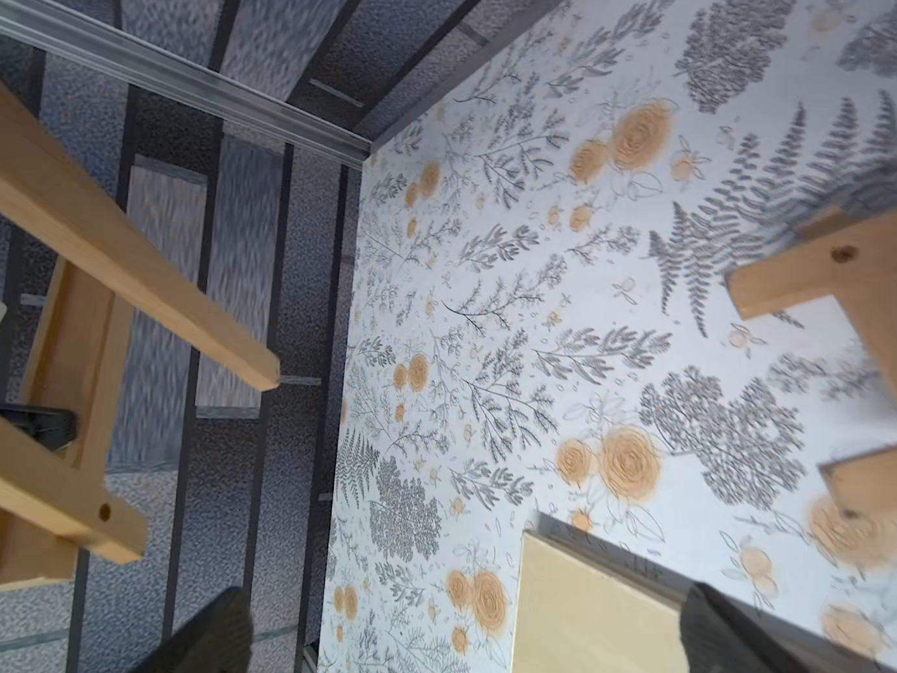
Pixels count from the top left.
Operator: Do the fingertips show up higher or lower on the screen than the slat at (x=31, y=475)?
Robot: In the image, the fingertips appear lower than the slat at (x=31, y=475).
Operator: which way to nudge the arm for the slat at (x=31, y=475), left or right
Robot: Should be left.
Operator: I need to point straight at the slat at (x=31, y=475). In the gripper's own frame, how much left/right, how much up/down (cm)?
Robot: It's 16.8 cm left and 2.3 cm down in the gripper's frame.
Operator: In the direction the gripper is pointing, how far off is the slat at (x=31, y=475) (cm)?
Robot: Close to 6.7 cm.
